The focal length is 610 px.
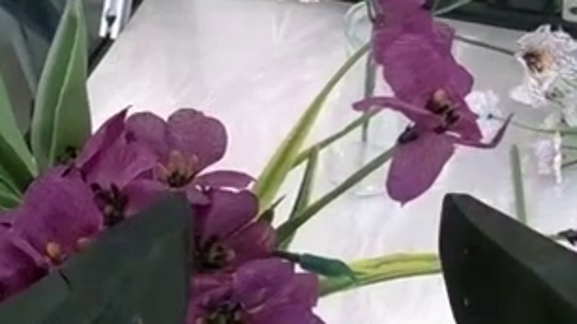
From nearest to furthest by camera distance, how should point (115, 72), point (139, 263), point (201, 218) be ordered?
point (139, 263), point (201, 218), point (115, 72)

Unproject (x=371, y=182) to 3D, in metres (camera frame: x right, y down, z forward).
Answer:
(0.061, 0.015, 0.453)

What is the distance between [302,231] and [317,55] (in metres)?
0.183

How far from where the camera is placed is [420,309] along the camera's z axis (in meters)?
0.394

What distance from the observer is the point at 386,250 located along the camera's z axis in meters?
0.420

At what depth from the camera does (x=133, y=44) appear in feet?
1.821

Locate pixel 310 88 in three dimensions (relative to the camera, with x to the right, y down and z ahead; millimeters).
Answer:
(18, -63, 516)

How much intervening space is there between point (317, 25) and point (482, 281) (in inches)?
19.61

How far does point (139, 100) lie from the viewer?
0.510 meters

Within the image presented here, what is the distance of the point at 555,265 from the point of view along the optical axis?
8.0 cm

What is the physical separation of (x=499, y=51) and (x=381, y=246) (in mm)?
231

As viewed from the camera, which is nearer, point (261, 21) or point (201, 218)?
point (201, 218)

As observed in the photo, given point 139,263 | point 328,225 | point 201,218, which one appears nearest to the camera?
point 139,263

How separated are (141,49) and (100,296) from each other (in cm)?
51.0

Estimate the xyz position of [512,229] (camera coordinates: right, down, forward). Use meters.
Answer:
(0.033, 0.010, 0.092)

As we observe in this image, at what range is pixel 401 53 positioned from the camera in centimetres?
16.2

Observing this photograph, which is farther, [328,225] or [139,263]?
[328,225]

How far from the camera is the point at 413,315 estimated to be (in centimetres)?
39.2

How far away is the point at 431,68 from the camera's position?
160 mm

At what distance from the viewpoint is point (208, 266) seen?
126 mm

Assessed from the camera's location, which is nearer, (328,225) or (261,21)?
(328,225)

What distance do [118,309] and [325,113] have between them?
0.435m

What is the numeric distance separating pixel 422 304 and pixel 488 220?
12.48 inches
